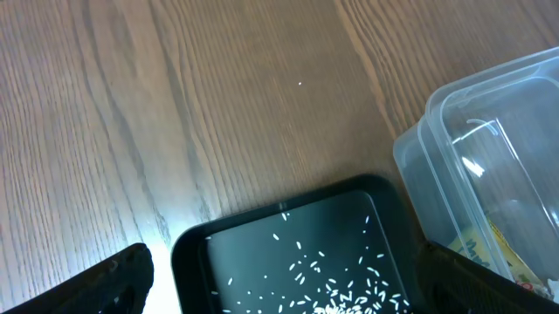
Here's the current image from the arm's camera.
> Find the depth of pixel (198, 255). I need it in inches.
10.1 in
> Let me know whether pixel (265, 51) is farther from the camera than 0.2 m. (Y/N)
Y
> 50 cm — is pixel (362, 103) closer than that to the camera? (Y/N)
Y
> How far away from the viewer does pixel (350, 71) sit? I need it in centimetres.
29.1 cm
